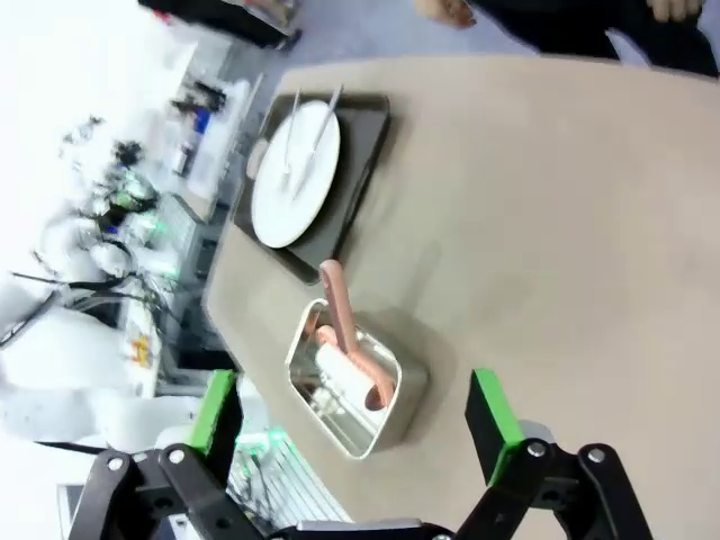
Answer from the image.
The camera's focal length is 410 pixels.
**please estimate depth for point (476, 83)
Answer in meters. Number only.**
0.427

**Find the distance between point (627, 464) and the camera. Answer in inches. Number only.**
9.6

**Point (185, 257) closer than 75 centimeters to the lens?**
Nope.

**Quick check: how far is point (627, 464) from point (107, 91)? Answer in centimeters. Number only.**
438.3

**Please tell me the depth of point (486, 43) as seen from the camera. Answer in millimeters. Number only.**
1351

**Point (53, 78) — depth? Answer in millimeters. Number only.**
2707

